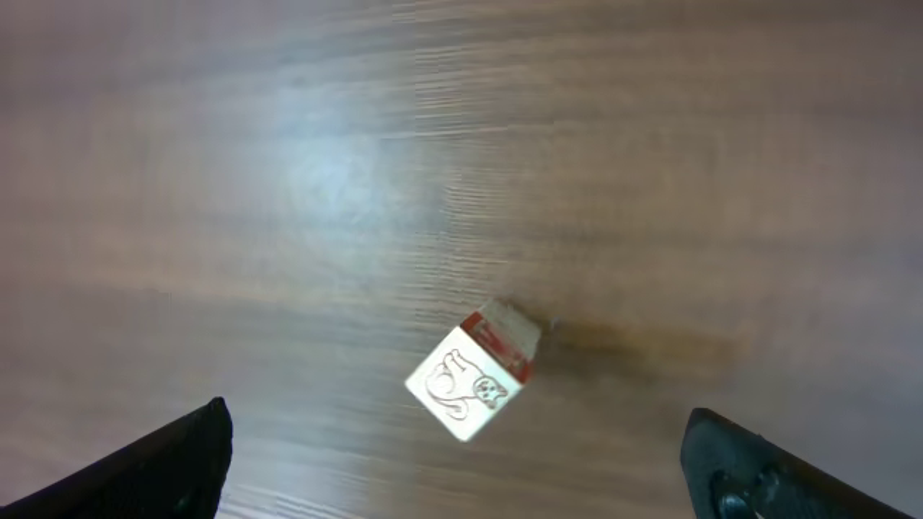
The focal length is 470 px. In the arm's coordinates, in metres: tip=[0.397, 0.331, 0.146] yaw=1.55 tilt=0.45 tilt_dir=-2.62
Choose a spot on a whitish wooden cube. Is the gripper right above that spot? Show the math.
Whitish wooden cube: pixel (472, 374)
Where the gripper would land: (510, 344)
Offset right in the picture ≈ -0.011 m
Offset up in the picture ≈ -0.007 m
Picture right, in the arm's axes = (cos(yaw), sin(yaw)) = (cos(1.55), sin(1.55)) = (0.021, 1.000)
Picture up, in the arm's axes = (-sin(yaw), cos(yaw)) = (-1.000, 0.021)
Move = offset right × picture right + offset up × picture up = -0.011 × (0.021, 1.000) + (-0.007) × (-1.000, 0.021) = (0.007, -0.011) m
New position = tip + move = (0.397, 0.331) + (0.007, -0.011) = (0.404, 0.320) m
Length of the move = √(0.007² + (-0.011)²) = 0.013 m
Lined up (within 0.02 m)? 0.013 < 0.02, so yes
